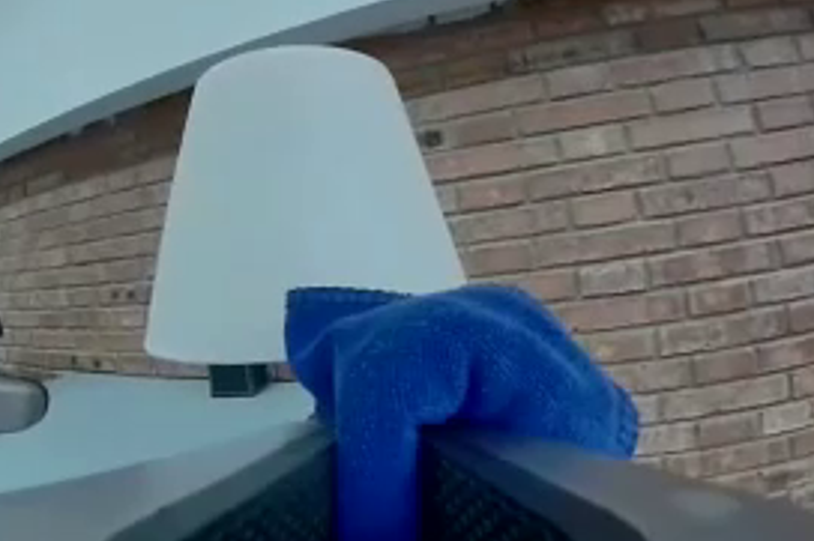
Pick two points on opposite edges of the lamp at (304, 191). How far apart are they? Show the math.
Physical size ≈ 15.9 cm
Edges: (162, 243), (418, 150)
Size in pixels = √((418 - 162)² + (243 - 150)²) = 272 px
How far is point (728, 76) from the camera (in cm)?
67.9
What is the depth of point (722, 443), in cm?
64.2
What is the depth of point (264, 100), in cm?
24.5
